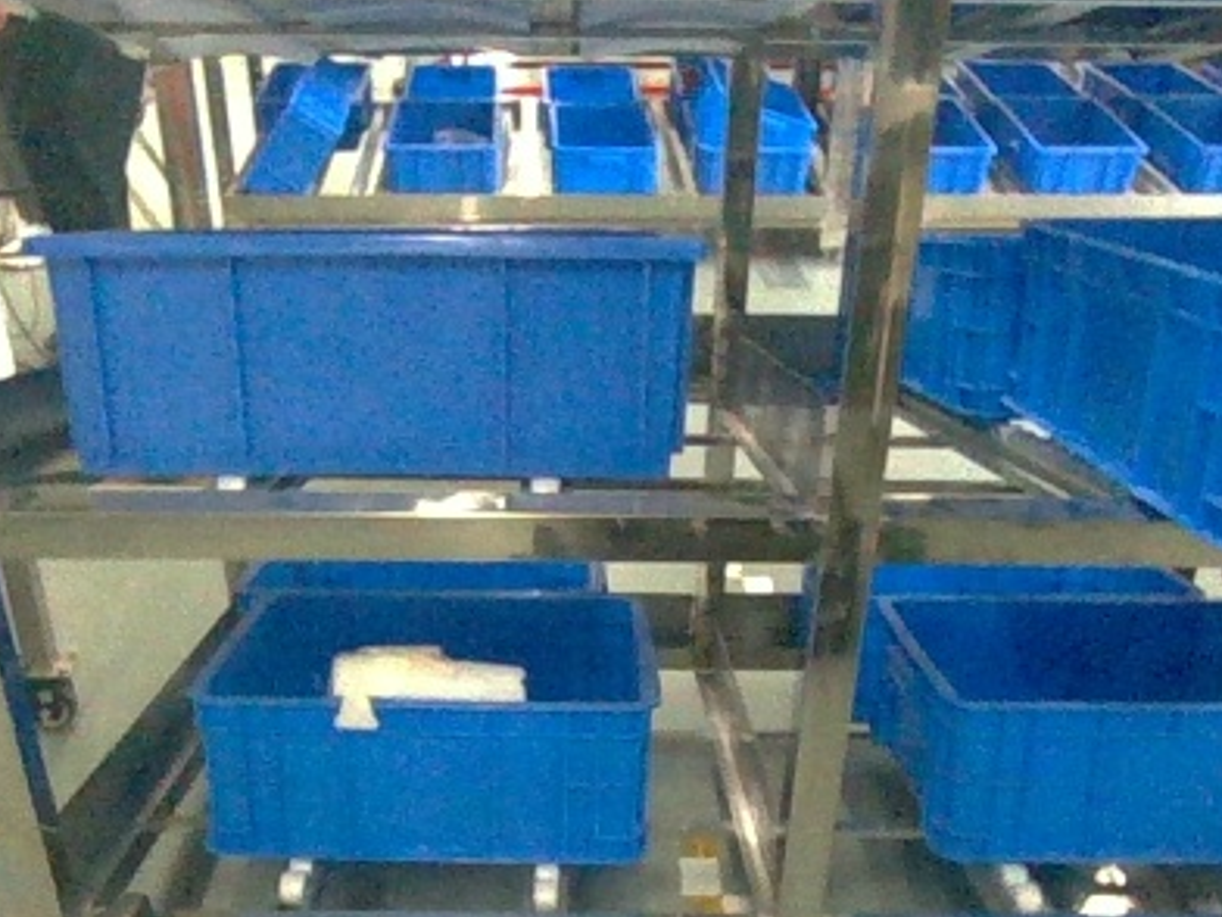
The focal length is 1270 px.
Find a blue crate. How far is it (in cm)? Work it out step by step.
Pixel: (537, 781)
Endpoints: (200, 725), (649, 731)
Size in pixels = √((649 − 200)² + (731 − 725)²) = 449 px
True size ≈ 40.1 cm
Distance from the camera = focal length × true size ÷ size in pixels = 1270 × 40.1 ÷ 449 = 113.4 cm
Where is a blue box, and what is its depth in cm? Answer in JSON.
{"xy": [1161, 734], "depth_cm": 114.0}
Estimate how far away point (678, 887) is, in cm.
149.4
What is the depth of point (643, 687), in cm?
118.0
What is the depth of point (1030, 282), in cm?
107.3
